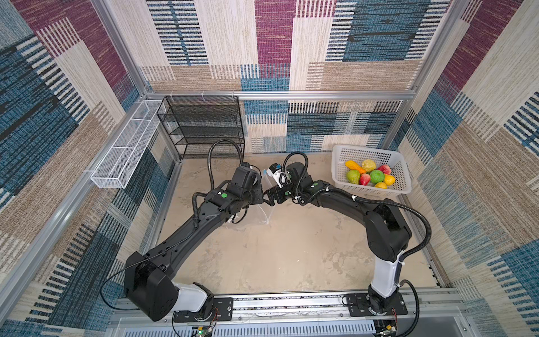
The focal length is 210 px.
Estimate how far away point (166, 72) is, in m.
0.887
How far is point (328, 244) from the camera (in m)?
0.892
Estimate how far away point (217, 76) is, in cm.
90.5
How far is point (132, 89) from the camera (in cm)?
88.4
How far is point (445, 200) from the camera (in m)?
0.818
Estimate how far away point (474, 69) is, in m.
0.686
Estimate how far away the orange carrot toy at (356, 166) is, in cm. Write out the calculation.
Real size ≈ 11.1 cm
Endpoints: (346, 161), (365, 171)
Size in the image = √((365 − 346)² + (171 − 161)²) = 21 px
Distance = focal length × real size / size in the image = 210 × 11.1 / 21 = 111.0 cm
